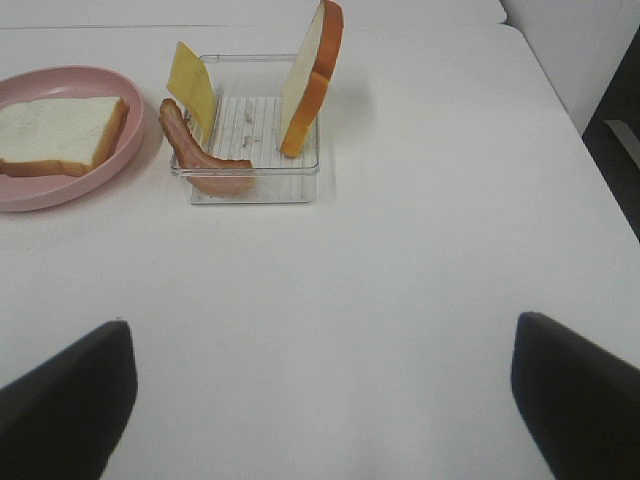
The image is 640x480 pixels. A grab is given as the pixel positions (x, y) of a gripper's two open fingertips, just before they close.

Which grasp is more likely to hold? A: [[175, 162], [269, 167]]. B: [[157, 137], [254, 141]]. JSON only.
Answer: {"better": "B", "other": "finger_hits_object"}

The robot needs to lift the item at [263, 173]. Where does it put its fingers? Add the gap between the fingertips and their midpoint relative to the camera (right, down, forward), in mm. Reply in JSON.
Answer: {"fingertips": [[226, 206], [254, 154]], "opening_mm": 72, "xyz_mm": [-75, -41, 475]}

